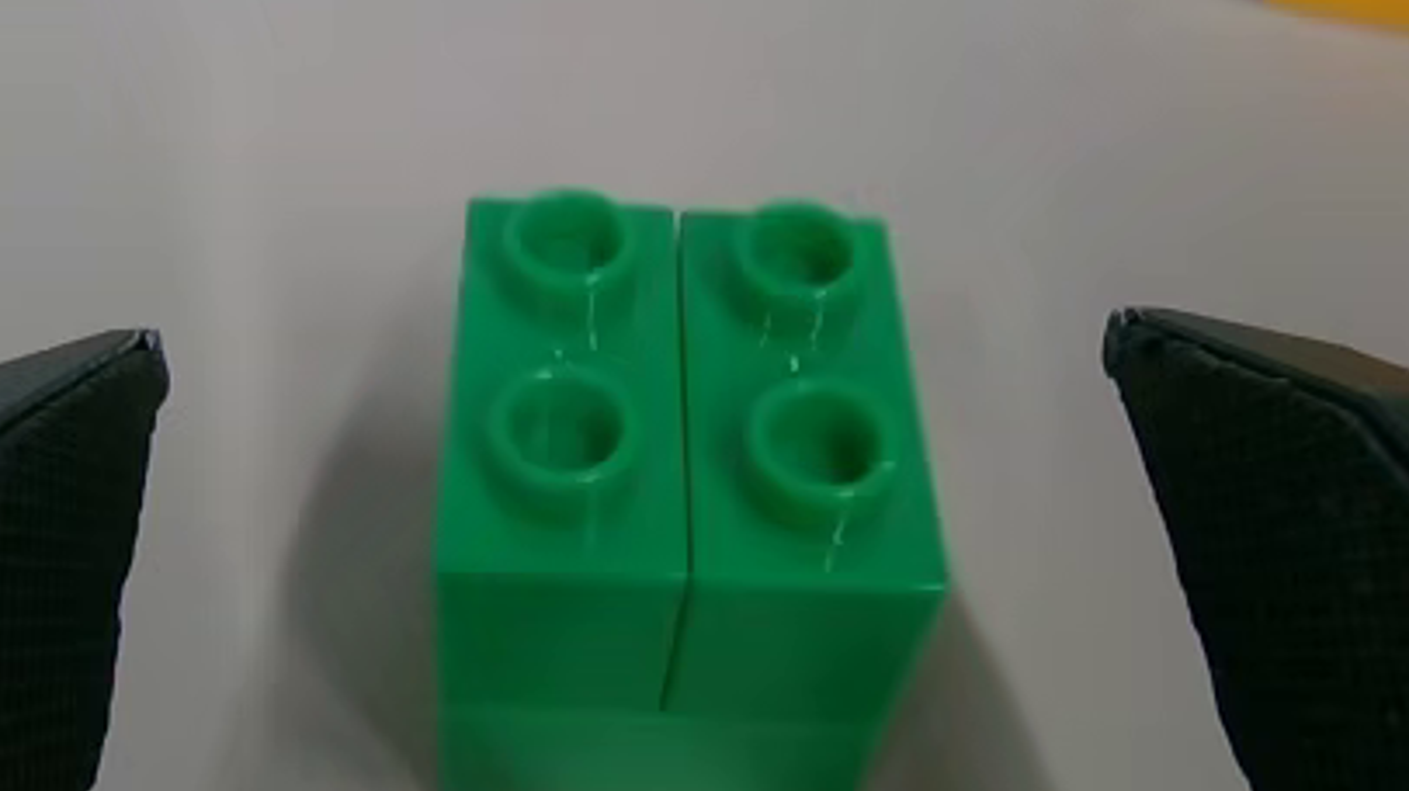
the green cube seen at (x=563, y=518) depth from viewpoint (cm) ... 9
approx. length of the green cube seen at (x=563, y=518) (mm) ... 37
